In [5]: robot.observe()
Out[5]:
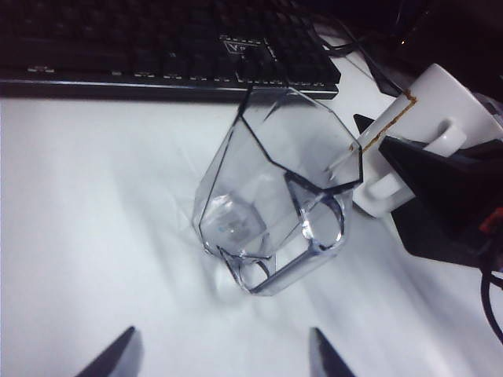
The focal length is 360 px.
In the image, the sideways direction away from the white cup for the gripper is left.
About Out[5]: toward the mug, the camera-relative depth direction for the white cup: closer
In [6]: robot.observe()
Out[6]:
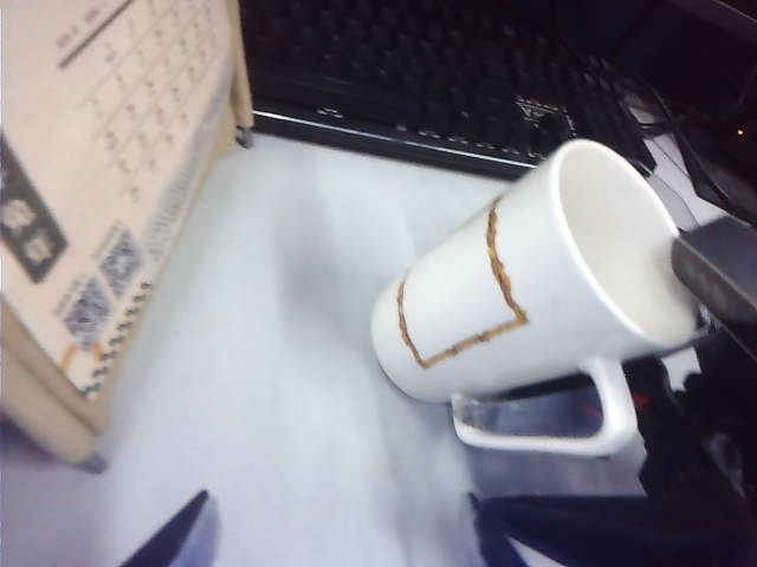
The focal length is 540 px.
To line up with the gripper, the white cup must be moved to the left in this image.
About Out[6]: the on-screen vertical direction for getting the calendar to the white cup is down
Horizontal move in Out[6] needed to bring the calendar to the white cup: right.
